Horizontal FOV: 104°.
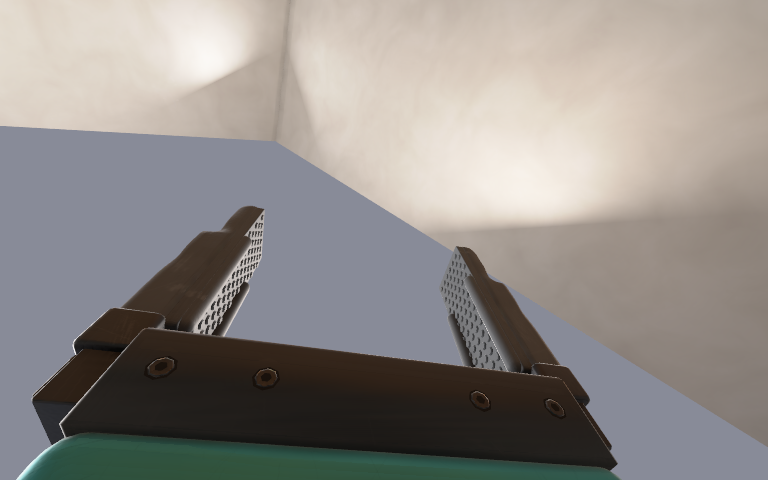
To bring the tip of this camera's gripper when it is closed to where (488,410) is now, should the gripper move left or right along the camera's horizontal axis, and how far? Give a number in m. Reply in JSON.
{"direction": "right", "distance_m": 0.034}

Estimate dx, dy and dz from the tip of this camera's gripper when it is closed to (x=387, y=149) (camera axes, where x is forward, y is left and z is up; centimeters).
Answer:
(235.3, -4.2, 76.4)

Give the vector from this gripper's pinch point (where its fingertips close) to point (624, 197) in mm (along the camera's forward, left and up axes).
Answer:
(1421, -1277, 229)

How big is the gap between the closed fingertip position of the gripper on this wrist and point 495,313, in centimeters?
7.2

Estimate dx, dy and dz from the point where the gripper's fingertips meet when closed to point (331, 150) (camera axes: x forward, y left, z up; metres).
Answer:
(2.794, 0.504, 0.887)

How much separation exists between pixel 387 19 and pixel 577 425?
2793 mm

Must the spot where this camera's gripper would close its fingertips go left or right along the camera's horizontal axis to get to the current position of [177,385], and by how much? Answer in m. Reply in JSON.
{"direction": "left", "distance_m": 0.022}

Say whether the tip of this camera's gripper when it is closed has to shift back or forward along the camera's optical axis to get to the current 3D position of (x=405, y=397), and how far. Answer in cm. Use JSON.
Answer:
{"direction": "back", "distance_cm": 9.4}

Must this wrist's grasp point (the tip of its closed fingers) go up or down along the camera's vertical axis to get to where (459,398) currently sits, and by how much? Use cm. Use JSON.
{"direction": "down", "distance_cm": 2.7}

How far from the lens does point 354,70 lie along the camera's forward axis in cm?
256.9

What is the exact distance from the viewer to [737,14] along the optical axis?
4.033ft

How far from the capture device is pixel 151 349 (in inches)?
2.16

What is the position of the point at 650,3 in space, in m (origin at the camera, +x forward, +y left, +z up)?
(1.380, -1.228, 1.090)

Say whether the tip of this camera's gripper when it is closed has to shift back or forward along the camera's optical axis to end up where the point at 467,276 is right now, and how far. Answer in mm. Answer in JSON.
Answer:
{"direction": "back", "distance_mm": 22}

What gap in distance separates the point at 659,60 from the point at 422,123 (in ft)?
4.304

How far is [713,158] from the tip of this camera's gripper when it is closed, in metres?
1.950

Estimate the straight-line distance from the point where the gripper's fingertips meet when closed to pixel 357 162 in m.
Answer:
2.709

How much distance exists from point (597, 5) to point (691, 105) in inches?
26.20

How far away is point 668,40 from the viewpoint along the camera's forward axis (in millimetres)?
1366

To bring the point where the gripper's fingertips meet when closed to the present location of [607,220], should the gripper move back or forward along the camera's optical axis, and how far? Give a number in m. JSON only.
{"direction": "forward", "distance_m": 1.487}
